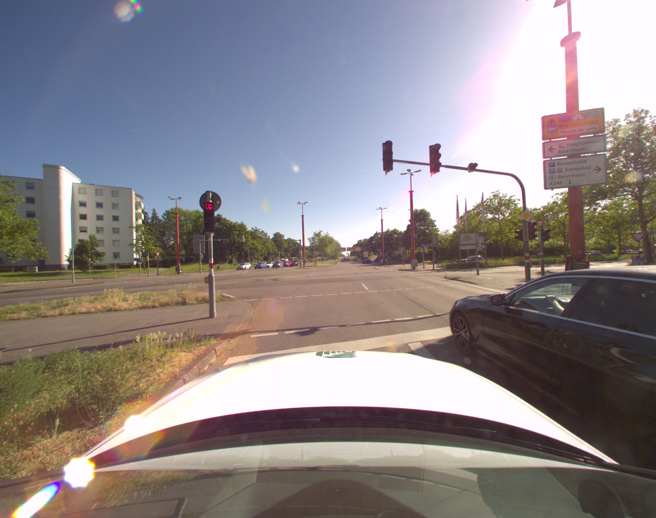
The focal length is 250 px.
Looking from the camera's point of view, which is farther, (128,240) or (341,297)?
(128,240)

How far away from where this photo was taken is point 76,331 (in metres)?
5.80

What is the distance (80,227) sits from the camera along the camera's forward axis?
52.6m

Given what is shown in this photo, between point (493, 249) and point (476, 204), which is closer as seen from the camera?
point (476, 204)

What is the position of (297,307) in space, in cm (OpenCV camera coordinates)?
(-115, 163, 802)

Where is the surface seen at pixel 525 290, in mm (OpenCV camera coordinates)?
(2257, 383, 2871)

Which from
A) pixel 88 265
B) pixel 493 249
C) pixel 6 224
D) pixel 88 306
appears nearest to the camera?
pixel 88 306

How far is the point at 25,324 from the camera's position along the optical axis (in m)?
6.94

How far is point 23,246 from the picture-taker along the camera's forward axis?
117ft

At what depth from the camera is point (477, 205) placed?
38090 millimetres

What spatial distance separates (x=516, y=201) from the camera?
3389cm

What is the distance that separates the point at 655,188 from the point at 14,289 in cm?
5438

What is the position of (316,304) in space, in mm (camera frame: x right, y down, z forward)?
(-560, 1663, 8849)

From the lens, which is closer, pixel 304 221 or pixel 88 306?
pixel 88 306

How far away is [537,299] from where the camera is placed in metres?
2.91

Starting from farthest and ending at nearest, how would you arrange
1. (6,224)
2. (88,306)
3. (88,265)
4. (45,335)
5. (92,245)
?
(92,245)
(88,265)
(6,224)
(88,306)
(45,335)

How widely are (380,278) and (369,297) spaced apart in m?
9.59

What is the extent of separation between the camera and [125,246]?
56283 mm

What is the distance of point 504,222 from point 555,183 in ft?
110

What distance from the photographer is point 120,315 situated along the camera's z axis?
7574 mm

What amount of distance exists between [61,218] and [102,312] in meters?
61.3

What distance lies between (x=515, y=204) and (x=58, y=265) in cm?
8089

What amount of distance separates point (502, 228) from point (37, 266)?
8518 cm
